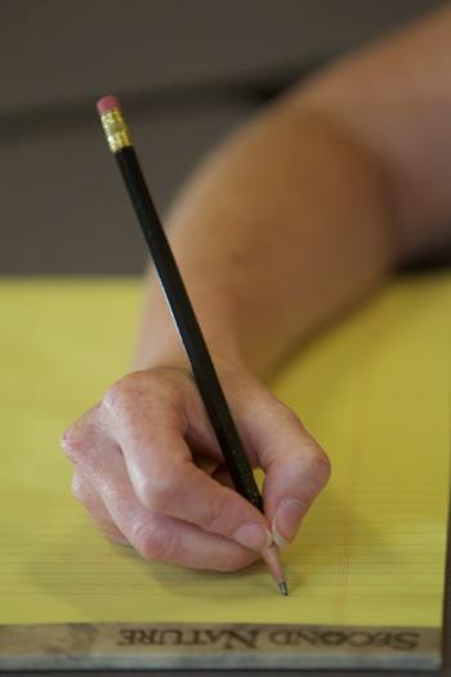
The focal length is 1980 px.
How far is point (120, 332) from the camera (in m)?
0.870
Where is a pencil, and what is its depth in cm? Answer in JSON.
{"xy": [186, 316], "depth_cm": 66.8}
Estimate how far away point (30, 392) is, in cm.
82.0
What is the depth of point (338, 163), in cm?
92.6
